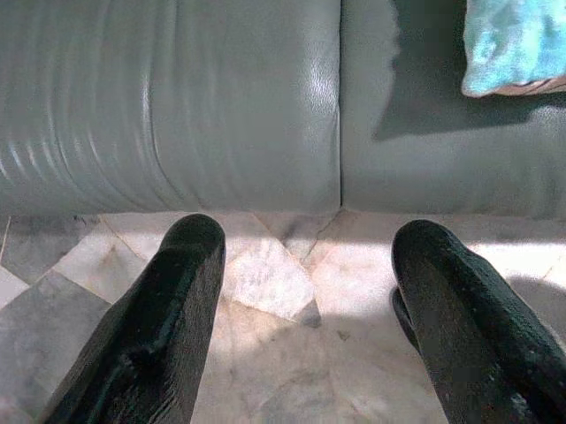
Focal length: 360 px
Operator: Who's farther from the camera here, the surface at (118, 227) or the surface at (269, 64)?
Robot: surface at (118, 227)
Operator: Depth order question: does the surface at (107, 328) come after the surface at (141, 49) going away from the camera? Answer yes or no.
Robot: No.
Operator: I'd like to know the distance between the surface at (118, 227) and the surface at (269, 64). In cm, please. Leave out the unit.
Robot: 64.1
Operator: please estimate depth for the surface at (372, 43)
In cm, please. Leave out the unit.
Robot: 25.2
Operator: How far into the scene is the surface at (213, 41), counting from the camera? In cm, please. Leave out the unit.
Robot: 27.2
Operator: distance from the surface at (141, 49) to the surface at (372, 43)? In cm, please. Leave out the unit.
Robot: 18.1
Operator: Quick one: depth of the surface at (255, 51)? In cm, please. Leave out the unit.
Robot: 26.4
